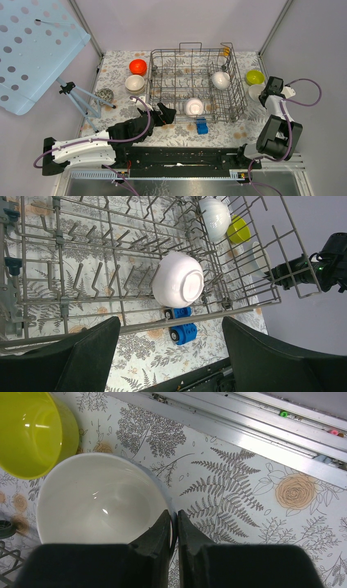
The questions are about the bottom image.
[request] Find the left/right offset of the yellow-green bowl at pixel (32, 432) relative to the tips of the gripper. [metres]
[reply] From here, 0.195 m left.
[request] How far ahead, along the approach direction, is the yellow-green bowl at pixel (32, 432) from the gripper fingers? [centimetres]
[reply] It's 13.5 cm.
